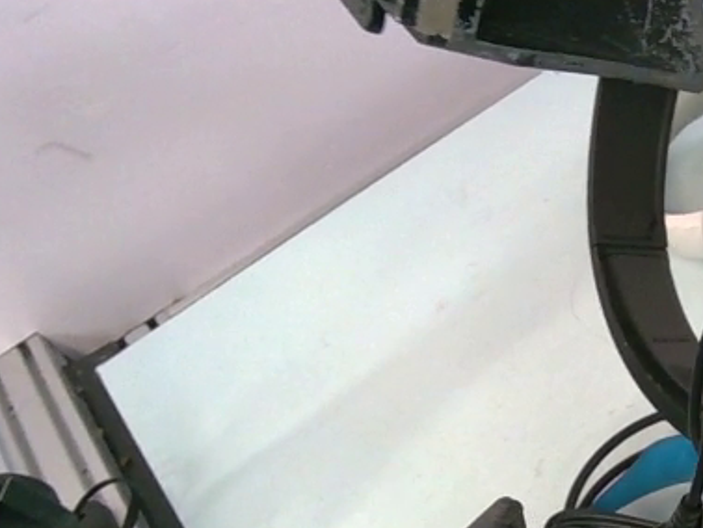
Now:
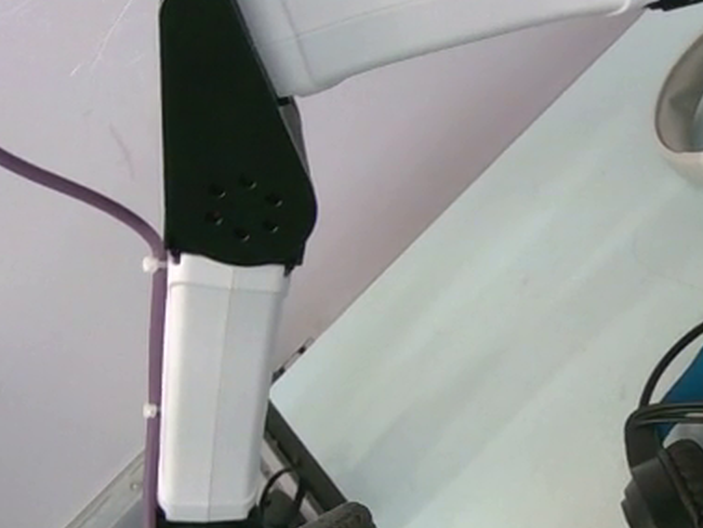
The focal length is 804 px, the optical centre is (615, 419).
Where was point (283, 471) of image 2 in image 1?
[109, 480]
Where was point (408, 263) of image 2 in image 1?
[299, 249]
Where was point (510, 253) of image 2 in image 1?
[425, 268]
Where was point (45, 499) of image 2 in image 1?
out of view
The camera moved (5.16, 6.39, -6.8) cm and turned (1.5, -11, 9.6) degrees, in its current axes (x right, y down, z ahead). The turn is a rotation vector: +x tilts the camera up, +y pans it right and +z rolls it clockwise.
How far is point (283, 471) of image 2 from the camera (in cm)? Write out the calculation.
In image 1: (109, 480)
Lens distortion: small
Without the rotation = (109, 480) rotated by (-1.5, 11, -9.6) degrees = (318, 559)
Shift in y = 559 − 471 = 88 px
Pixels from centre = 559 − 419 = 140 px
Depth = (focal length × move down − pixels from centre × move ahead) ÷ shift = (804 × 6.39 − 140 × (-6.8)) ÷ 88 = (5137.56 − (-952)) ÷ 88 = 6089.56 ÷ 88 = 69.2 cm
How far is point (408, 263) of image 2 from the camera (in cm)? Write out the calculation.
In image 1: (299, 249)
Lens distortion: small
Without the rotation = (299, 249) rotated by (-1.5, 11, -9.6) degrees = (447, 319)
Shift in y = 319 − 263 = 56 px
Pixels from centre = 319 − 419 = -100 px
Depth = (focal length × move down − pixels from centre × move ahead) ÷ shift = (804 × 6.39 − (-100) × (-6.8)) ÷ 56 = (5137.56 − 680) ÷ 56 = 4457.56 ÷ 56 = 79.6 cm
